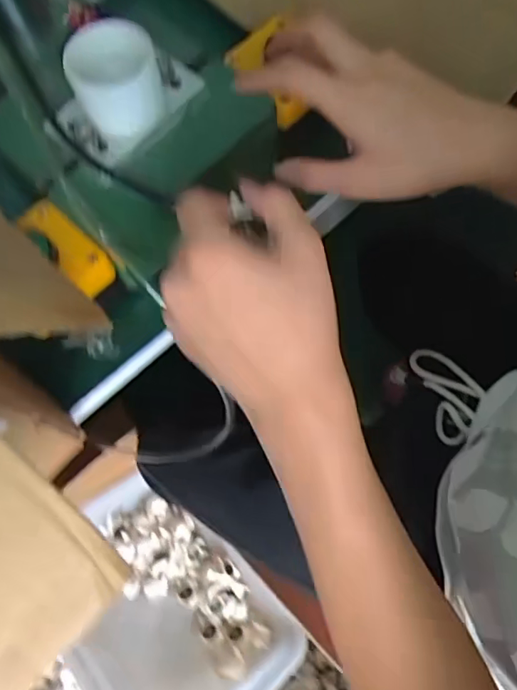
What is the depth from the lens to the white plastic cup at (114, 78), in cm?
33.2
